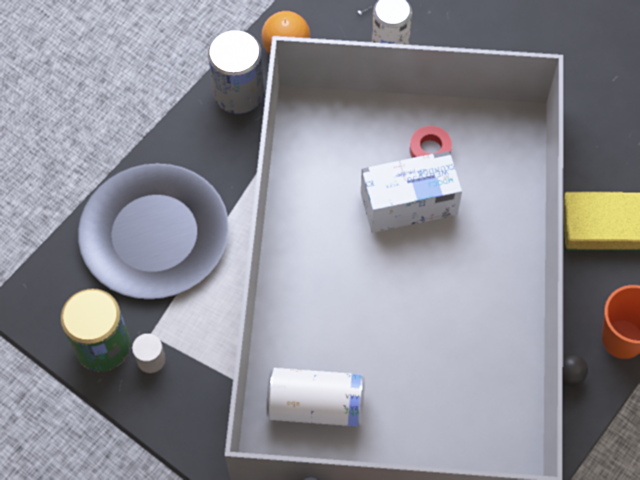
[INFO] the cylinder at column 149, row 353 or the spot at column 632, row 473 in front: the cylinder at column 149, row 353
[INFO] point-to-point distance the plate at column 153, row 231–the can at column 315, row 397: 0.4 metres
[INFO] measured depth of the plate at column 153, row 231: 1.9 metres
